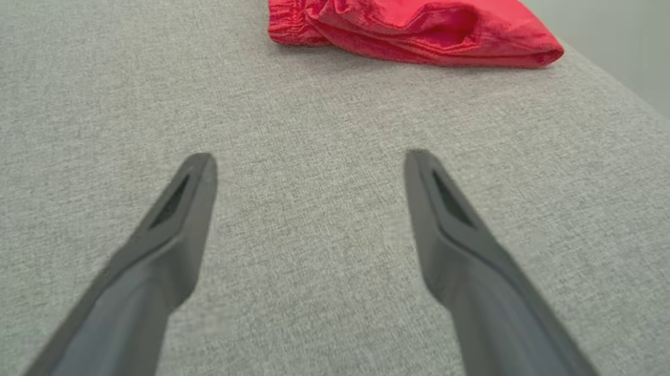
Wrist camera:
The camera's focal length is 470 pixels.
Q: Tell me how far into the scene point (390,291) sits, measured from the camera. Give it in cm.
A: 18.2
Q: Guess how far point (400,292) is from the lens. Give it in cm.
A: 18.2
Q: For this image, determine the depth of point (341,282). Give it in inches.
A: 7.2
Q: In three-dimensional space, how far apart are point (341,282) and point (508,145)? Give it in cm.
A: 11.0
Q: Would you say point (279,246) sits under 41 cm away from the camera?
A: yes
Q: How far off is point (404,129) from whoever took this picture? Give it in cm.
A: 23.4
